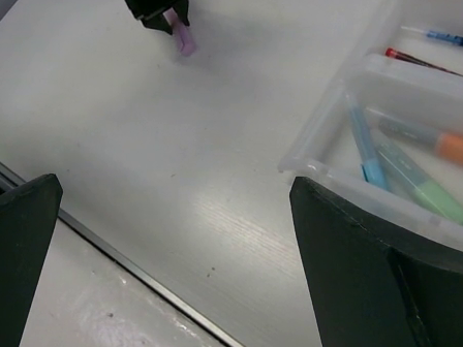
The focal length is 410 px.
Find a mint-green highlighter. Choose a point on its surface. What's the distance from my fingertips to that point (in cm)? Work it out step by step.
Where the fingertips would meet: pixel (173, 185), depth ≈ 14.9 cm
Mint-green highlighter: pixel (426, 192), depth ≈ 37.1 cm
Ahead = object depth − fingertip depth = 37.1 − 14.9 = 22.2 cm
Right of the fingertips ≈ 22.4 cm
Down from the fingertips ≈ 3.6 cm
Straight-line distance = √(ahead² + right² + down²) = √(22.2² + 22.4² + 3.6²) = 31.7 cm
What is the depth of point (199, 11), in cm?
60.6
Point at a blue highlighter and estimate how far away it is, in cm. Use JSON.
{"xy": [364, 142], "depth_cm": 40.8}
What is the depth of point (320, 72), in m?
0.478
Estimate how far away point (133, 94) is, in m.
0.574
